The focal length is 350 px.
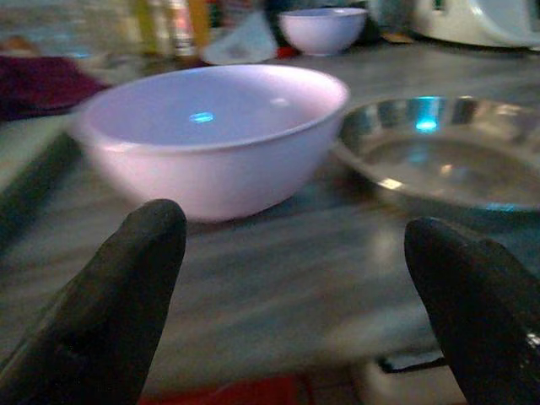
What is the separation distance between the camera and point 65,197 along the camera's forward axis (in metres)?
0.227

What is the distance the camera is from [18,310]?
5.98 inches

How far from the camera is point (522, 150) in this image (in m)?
0.227

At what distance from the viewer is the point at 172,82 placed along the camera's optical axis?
231mm

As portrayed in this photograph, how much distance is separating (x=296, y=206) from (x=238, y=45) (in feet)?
1.344

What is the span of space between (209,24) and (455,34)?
0.379 meters

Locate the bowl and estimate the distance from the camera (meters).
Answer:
[211, 135], 0.234 meters

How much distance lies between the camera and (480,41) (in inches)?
19.53

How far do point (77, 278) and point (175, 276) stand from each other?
0.031m

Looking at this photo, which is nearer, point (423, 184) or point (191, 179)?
point (191, 179)

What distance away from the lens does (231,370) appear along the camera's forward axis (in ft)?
0.413

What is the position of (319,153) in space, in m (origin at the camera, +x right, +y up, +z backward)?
(0.022, 0.023, -0.165)

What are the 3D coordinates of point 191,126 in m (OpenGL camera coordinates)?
(-0.055, 0.050, -0.231)

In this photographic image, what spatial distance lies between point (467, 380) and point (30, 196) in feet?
0.784

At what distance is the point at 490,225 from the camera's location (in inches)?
6.67

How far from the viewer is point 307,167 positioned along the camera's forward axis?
16.4 centimetres

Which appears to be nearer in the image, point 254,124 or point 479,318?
point 479,318

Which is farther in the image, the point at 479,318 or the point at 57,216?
the point at 57,216
